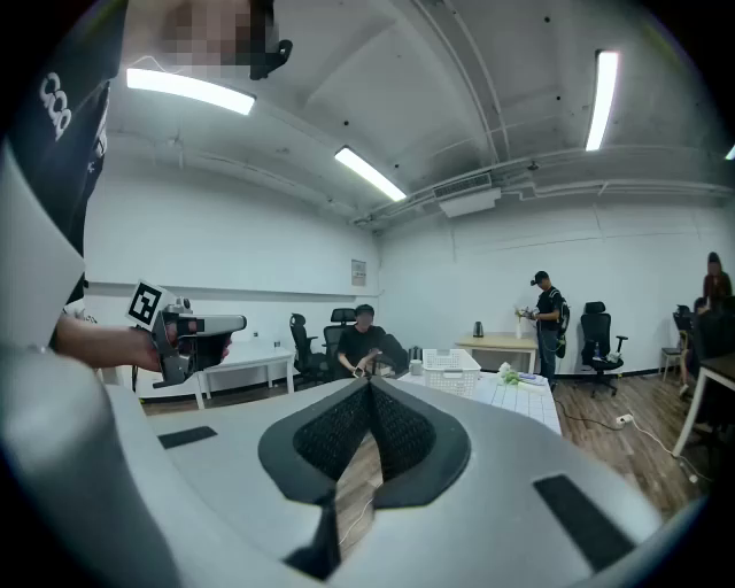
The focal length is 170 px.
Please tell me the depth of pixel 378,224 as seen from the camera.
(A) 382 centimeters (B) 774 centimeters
(A) 382 centimeters
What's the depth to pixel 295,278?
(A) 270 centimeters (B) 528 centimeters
(A) 270 centimeters
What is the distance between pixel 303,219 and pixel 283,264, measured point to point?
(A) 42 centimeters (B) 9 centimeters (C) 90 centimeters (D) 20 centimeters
(C) 90 centimeters
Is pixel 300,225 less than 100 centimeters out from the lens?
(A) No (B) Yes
(A) No
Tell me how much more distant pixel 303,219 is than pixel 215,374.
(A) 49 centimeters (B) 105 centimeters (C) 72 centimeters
(B) 105 centimeters
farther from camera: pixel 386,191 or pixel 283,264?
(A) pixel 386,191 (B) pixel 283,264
(B) pixel 283,264
